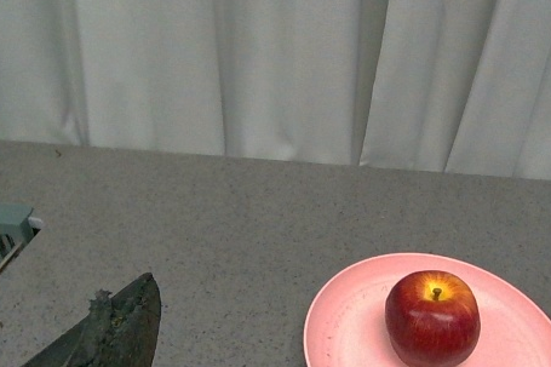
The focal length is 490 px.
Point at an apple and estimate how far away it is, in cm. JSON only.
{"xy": [431, 311], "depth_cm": 37.7}
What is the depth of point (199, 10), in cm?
60.8
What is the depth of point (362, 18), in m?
0.614
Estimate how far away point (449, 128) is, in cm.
68.9
